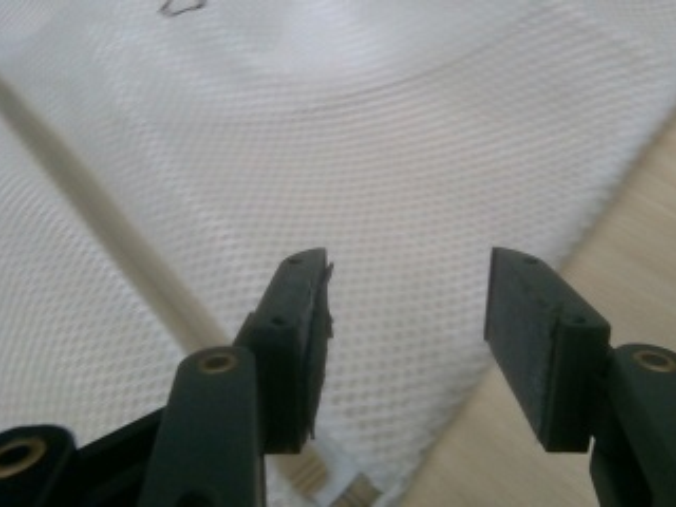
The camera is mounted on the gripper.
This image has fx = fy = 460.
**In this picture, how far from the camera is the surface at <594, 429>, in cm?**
7.0 centimeters.

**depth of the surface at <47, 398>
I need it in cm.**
17.5 centimeters.

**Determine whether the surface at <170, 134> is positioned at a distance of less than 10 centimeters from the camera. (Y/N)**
N.

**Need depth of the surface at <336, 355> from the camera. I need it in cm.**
15.8 centimeters.

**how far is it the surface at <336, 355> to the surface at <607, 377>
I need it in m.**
0.101 meters.

